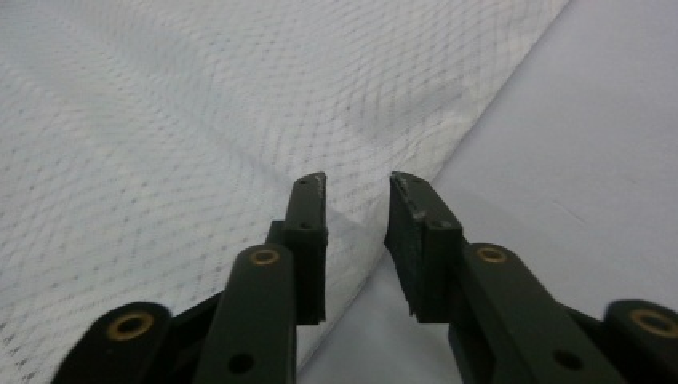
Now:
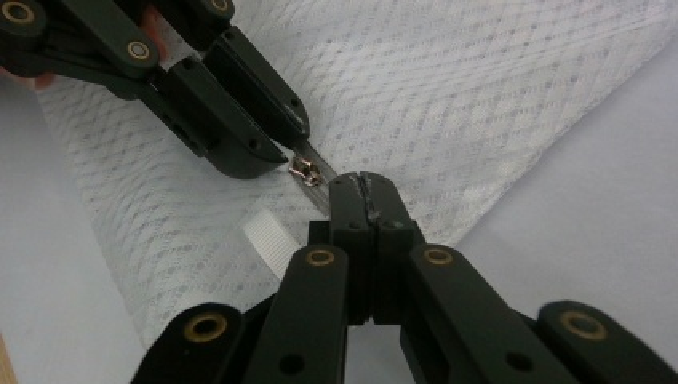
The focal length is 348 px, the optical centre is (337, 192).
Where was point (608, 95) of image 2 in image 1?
[326, 335]
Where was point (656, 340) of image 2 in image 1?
out of view
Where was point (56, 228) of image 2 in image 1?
out of view
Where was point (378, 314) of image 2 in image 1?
on the gripper
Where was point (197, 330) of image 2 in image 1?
on the gripper
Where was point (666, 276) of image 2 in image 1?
out of view
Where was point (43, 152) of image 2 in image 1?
out of view
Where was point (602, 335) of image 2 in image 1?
on the gripper
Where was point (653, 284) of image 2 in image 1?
out of view
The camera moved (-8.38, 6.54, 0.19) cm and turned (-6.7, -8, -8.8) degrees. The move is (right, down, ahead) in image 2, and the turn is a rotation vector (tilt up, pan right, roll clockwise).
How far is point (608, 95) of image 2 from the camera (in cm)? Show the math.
Match in image 1: (326, 335)
Lens distortion: small
Corrected for the turn = (326, 335) rotated by (6.7, 8, 8.8) degrees = (356, 290)
Disparity in x = 356 − 608 = -252 px
Pixels from centre = 356 − 337 = 19 px
Depth = (focal length × move right − pixels from centre × move ahead) / disparity = (348 × (-8.38) − 19 × 0.19) / (-252) = (-2916.24 − 3.61) / (-252) = -2919.85 / (-252) = 11.6 cm
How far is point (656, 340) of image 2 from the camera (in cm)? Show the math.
Match in image 1: out of view, so can't triangulate
Estimated depth ≈ 9.0 cm
